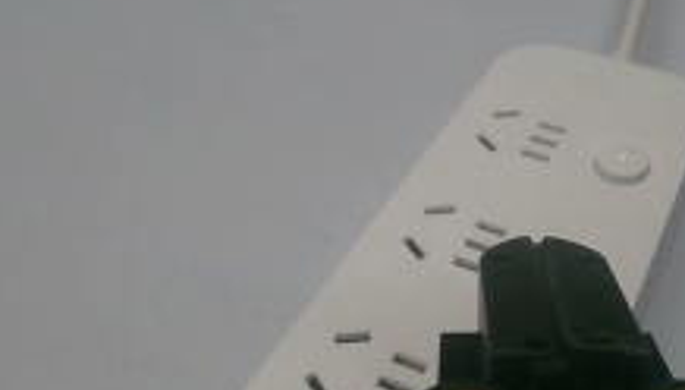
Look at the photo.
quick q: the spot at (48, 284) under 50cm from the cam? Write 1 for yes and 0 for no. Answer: 1
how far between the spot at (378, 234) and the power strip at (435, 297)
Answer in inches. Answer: 1.0in
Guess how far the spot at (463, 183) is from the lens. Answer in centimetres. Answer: 18.1cm
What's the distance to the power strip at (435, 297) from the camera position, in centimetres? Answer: 15.7cm
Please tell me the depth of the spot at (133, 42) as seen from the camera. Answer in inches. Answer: 12.3in
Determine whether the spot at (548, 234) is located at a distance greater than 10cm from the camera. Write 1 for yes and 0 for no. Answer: 1
